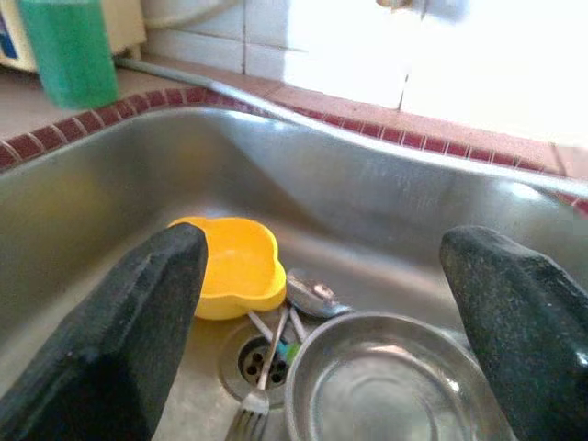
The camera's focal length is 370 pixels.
[INFO] estimated 3D distance, the spot at (236, 420) to the spot at (287, 399) (inches): 1.8
[INFO] depth reading for the spot at (287, 399) (inches): 10.4
[INFO] the spot at (12, 98) distance to camera (inches): 12.8
[INFO] the spot at (236, 420) z distance from camera (inches): 11.0
[INFO] Euclidean the spot at (388, 170)–the spot at (12, 98) (inches): 13.4
[INFO] d(the spot at (38, 199), the spot at (165, 201)) (inches): 5.2
[INFO] closer to viewer the spot at (38, 199) vs the spot at (165, 201): spot at (38, 199)
[INFO] farther one between the spot at (464, 230) and the spot at (388, 170): spot at (388, 170)
